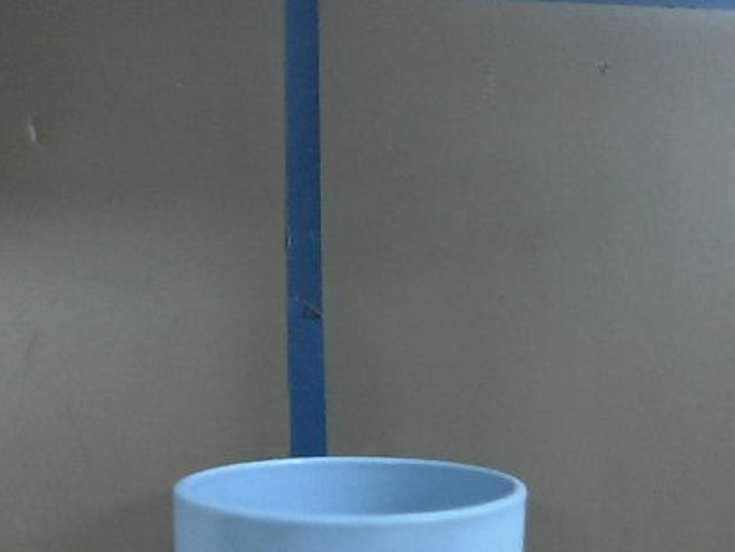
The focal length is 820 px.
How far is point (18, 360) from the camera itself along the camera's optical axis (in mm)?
219

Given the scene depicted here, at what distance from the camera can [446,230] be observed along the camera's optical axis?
237 millimetres

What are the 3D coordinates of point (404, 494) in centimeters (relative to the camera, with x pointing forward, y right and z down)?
(20.6, 0.9, 5.6)

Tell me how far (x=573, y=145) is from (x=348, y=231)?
2.89 inches

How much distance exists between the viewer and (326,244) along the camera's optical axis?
9.17 inches

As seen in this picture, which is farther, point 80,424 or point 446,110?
point 446,110

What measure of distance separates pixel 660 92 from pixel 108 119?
6.43 inches

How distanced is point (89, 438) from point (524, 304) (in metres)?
0.126

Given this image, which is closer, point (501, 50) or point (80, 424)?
point (80, 424)

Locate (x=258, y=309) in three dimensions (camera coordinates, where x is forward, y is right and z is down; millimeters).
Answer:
(228, -30, 9)

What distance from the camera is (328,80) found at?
24.0 centimetres

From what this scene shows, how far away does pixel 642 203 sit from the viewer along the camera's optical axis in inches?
9.64

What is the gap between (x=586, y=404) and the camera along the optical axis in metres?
0.234

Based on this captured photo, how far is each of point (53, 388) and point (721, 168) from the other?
0.671 feet

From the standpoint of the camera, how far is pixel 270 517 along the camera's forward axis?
0.481 feet

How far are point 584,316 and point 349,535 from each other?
0.392 ft

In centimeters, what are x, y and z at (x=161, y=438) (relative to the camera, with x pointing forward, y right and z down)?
(22.0, -5.5, 4.4)

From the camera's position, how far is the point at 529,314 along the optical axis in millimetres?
236

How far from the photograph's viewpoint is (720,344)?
0.241 m

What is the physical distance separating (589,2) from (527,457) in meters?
0.140
